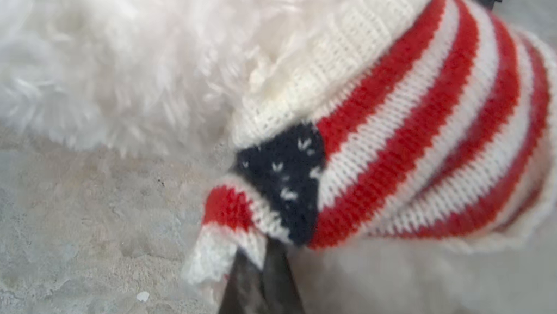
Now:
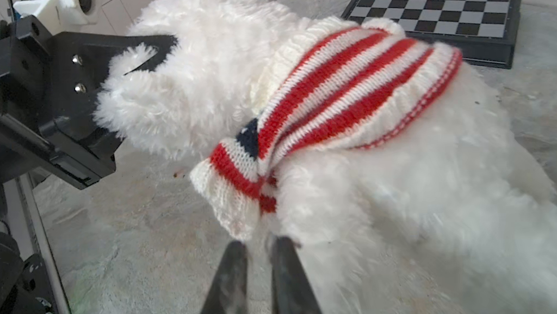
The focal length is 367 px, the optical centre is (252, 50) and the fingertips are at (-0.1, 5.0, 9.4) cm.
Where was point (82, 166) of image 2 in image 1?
out of view
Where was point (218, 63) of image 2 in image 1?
out of view
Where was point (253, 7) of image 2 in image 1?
out of view
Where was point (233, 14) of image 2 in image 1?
out of view
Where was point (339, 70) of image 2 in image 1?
[462, 97]
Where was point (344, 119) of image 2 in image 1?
[476, 209]
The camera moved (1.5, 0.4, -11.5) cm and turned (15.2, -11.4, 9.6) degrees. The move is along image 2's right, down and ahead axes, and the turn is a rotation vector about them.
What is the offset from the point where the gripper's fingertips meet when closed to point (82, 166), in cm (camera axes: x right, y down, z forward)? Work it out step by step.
Same point in image 1: out of view, so can't triangulate
Depth by eye: about 22.9 cm
Right of the camera: about -10.5 cm
Down from the camera: about 6.7 cm
From the fingertips = (right, down, depth) - fingertips = (-10.5, 6.7, 22.9) - (-0.1, 5.0, 9.4) = (-10.4, 1.7, 13.5) cm
Is that point where the fingertips would close? no
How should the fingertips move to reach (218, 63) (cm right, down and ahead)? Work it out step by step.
Same point in image 1: out of view, so can't triangulate
Depth by eye: about 19.5 cm
Right of the camera = (x - centre x) * depth / focal length = (218 - 252) * 19.5 / 367 = -1.8 cm
Down from the camera = (y - centre y) * depth / focal length = (63 - 50) * 19.5 / 367 = 0.7 cm
From the fingertips = (right, down, depth) - fingertips = (-1.8, 0.7, 19.5) - (-0.1, 5.0, 9.4) = (-1.7, -4.3, 10.1) cm
Is that point where the fingertips would close? no
